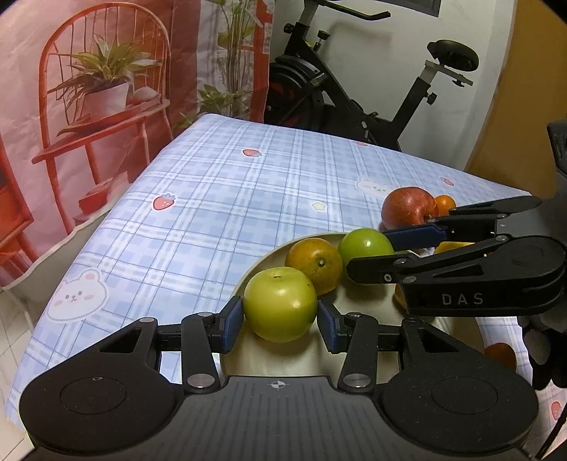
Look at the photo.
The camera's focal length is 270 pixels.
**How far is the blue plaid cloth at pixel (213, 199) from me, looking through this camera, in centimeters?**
29 cm.

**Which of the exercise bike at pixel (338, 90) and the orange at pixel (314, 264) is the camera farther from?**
The exercise bike.

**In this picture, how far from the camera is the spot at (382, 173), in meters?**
0.39 m.

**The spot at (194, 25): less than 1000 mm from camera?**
Yes.

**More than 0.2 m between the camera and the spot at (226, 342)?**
No.

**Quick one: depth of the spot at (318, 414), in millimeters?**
50 mm.

